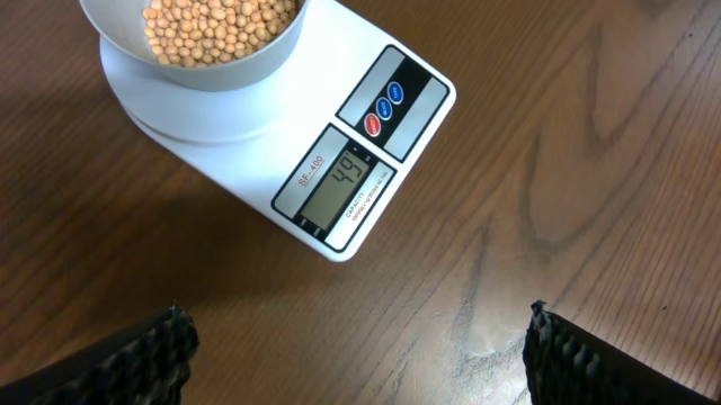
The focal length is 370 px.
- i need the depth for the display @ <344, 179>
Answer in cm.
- Approximately 23.7 centimeters.
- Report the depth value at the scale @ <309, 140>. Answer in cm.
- Approximately 23.6 centimeters.
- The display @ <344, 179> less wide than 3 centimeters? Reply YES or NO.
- YES.
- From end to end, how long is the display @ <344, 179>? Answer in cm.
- Approximately 5.1 centimeters.
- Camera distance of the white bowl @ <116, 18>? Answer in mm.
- Approximately 188 millimeters.
